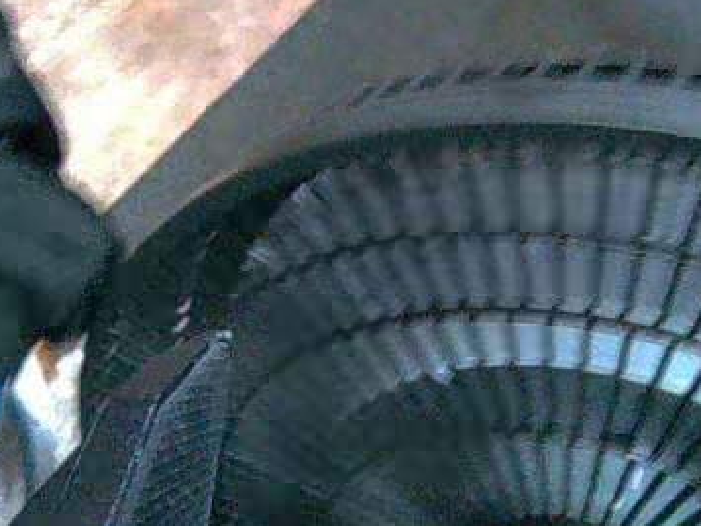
Seen from the camera, which is farther off, the spot at pixel (360,507) or the spot at pixel (189,501)?
A. the spot at pixel (360,507)
B. the spot at pixel (189,501)
A

please estimate depth for the spot at pixel (338,285)
A. 9.6 cm
B. 20.9 cm
C. 45.7 cm
B

quick q: the spot at pixel (566,350) under 30 cm from the cam?
A. No
B. Yes
B

Which of the spot at pixel (401,340) or the spot at pixel (641,6) is the shorter distance from the camera?
A. the spot at pixel (641,6)
B. the spot at pixel (401,340)
B

